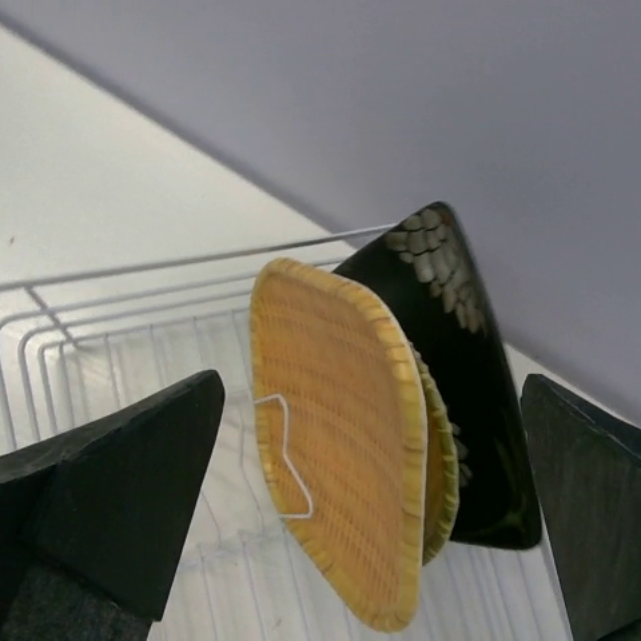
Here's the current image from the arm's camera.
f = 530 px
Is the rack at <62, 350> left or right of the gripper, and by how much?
left: 9.3 inches
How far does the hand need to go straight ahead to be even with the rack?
5.6 inches
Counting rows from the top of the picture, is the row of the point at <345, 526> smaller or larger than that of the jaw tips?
larger
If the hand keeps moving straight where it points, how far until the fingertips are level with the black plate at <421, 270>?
5.1 inches
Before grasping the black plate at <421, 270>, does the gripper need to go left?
nope
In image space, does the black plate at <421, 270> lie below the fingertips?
nope
